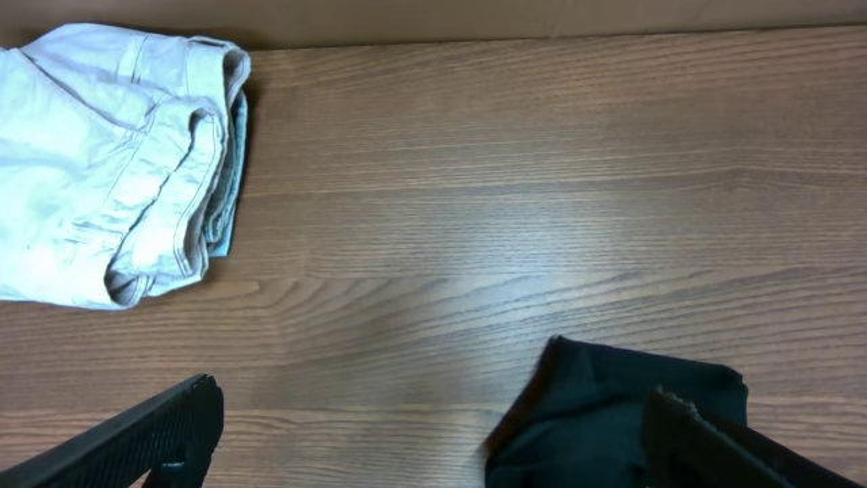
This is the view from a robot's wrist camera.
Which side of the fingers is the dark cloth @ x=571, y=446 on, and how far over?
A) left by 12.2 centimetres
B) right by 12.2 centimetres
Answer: B
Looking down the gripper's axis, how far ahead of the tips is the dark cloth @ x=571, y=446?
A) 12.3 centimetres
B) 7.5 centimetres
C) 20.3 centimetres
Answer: C
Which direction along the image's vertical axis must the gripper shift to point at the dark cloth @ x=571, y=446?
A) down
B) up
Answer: A
